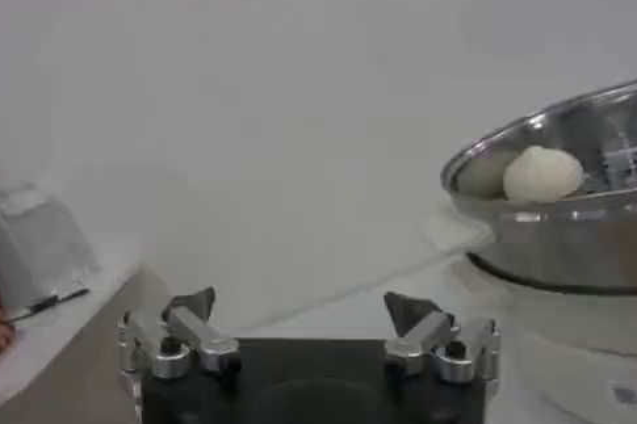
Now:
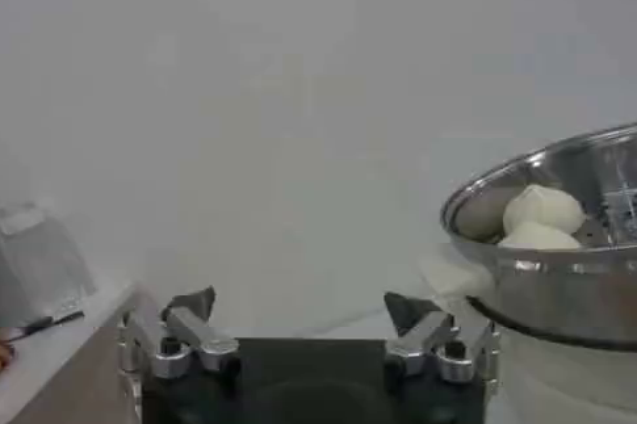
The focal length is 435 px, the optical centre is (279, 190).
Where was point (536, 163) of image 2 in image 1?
[537, 125]
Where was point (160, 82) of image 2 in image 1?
[156, 57]
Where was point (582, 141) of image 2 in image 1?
[583, 100]
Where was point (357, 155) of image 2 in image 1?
[357, 126]
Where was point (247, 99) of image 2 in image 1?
[244, 72]
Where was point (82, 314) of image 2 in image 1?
[87, 291]
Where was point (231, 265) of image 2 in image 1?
[233, 240]
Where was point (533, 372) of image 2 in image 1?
[534, 325]
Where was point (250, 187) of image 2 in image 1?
[249, 161]
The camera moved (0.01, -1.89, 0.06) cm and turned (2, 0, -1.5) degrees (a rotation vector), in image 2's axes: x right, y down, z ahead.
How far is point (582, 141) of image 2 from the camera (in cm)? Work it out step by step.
In image 1: (583, 100)
Lens distortion: small
Without the rotation = (583, 100) rotated by (-2, 0, 1.5) degrees = (583, 124)
Parallax in y = 124 - 141 = -17 px
Pixels from centre = 124 - 190 = -66 px
Depth = (focal length * move down - pixels from centre * move ahead) / parallax = (435 * (-1.89) - (-66) * 0.06) / (-17) = (-822.15 - (-3.96)) / (-17) = -818.19 / (-17) = 48.1 cm
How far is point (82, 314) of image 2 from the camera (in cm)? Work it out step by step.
In image 1: (87, 291)
Lens distortion: small
Without the rotation = (87, 291) rotated by (-2, 0, 1.5) degrees = (83, 302)
Parallax in y = 302 - 314 = -12 px
Pixels from centre = 302 - 190 = 112 px
Depth = (focal length * move down - pixels from centre * move ahead) / parallax = (435 * (-1.89) - 112 * 0.06) / (-12) = (-822.15 - 6.72) / (-12) = -828.87 / (-12) = 69.1 cm
